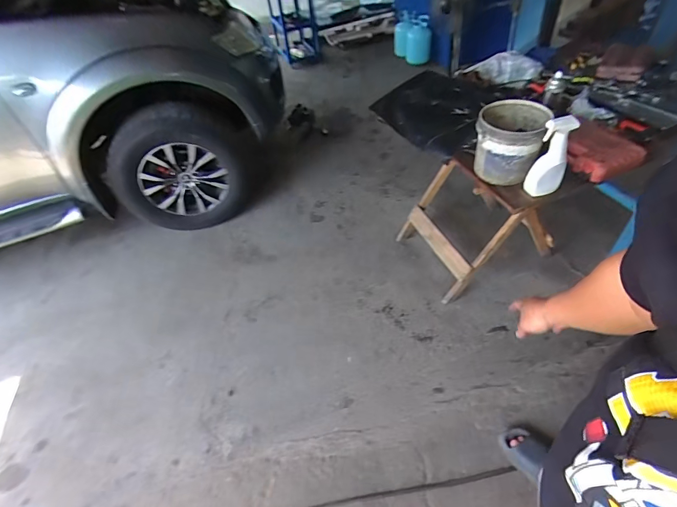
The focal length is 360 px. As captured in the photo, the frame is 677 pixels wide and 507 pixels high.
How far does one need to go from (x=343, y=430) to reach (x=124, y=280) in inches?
56.86

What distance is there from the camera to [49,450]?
1.403 metres

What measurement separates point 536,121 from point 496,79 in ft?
1.753

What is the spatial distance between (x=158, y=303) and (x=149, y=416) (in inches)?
22.64

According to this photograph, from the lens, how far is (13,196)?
1724 mm

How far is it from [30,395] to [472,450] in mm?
1818

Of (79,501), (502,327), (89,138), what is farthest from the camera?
(89,138)

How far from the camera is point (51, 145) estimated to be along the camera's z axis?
5.023ft

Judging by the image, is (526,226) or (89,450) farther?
(526,226)

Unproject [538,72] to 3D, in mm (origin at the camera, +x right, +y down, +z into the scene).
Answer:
(856, -773, 1534)

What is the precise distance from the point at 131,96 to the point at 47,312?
121.9 centimetres

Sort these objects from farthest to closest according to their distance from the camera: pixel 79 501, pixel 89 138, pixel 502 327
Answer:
pixel 89 138 > pixel 502 327 > pixel 79 501

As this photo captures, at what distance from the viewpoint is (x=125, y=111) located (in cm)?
152.1

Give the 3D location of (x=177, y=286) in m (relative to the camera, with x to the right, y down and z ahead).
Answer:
(-0.829, 0.174, 1.853)

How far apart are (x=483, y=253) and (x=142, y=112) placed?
157.1cm

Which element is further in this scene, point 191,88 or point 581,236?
point 581,236

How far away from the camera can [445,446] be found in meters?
1.293

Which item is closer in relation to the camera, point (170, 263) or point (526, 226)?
point (526, 226)

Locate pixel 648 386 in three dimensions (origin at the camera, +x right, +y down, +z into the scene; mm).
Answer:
(212, 91, 245)

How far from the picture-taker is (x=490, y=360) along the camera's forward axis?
150.6 centimetres

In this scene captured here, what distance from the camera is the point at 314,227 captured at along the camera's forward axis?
6.842 ft

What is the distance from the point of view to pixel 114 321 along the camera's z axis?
1.871 meters

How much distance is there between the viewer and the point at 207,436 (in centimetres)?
140.8
